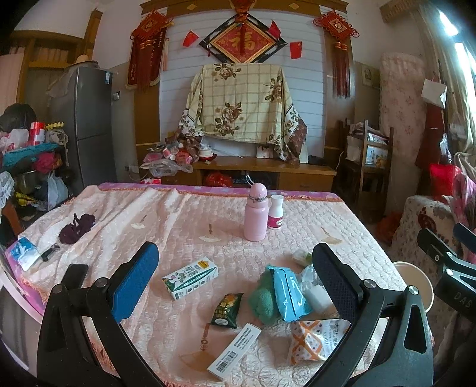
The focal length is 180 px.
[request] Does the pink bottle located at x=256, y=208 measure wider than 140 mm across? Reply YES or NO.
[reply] NO
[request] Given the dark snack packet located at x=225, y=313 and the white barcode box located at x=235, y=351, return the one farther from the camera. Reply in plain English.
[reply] Ranking the dark snack packet located at x=225, y=313 and the white barcode box located at x=235, y=351 by depth, the farther comes out as the dark snack packet.
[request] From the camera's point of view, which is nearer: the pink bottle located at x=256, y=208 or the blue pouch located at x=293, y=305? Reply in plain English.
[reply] Of the pink bottle located at x=256, y=208 and the blue pouch located at x=293, y=305, the camera is closer to the blue pouch.
